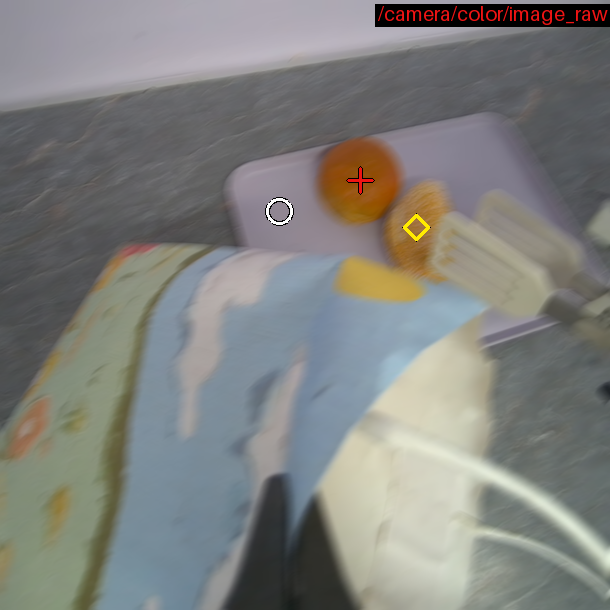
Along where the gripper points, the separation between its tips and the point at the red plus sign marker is 32.1 centimeters.
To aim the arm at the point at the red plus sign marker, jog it 8.9 centimeters to the right and 3.1 centimeters up.
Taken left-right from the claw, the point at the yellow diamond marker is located 14.2 centimeters to the right.
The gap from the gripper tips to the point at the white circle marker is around 34.1 centimeters.
